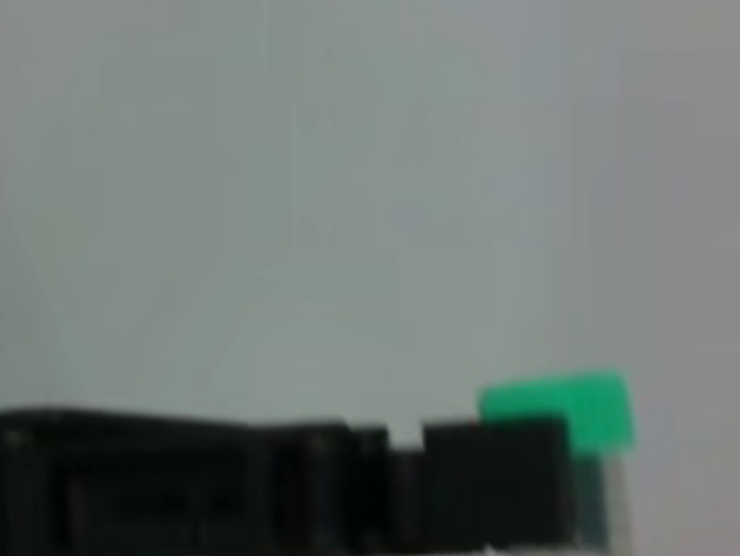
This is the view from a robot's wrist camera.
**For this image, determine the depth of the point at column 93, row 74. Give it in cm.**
approximately 85.4 cm

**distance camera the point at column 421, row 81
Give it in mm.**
approximately 662 mm

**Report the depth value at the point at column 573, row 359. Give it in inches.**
approximately 23.6 in

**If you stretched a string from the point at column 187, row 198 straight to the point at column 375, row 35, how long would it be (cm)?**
approximately 16.6 cm

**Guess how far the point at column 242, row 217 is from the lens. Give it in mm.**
approximately 756 mm

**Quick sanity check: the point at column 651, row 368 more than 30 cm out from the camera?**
yes

